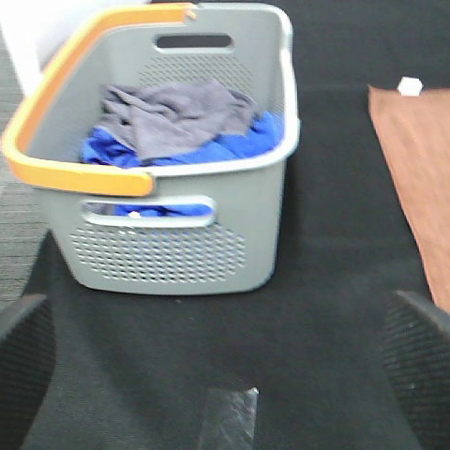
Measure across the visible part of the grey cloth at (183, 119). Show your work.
Physical span ≈ 22.1 cm
Opposite edges: (97, 124), (253, 116)
Span in the image = √((253 − 97)² + (124 − 116)²) = 156 px
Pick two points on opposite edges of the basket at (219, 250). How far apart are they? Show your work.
Physical span ≈ 25.0 cm
Opposite edges: (2, 149), (294, 149)
Span in the image = 294 − 2 = 292 px
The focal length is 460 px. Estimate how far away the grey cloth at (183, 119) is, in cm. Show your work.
Depth = focal length × physical span / span in the image = 460 × 22.1 / 156 = 65.2 cm
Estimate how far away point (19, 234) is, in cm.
169.4
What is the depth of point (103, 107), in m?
0.655
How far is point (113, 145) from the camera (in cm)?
62.5
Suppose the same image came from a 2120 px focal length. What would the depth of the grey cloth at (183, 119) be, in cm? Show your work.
Depth = focal length × physical span / span in the image = 2120 × 22.1 / 156 = 300.3 cm
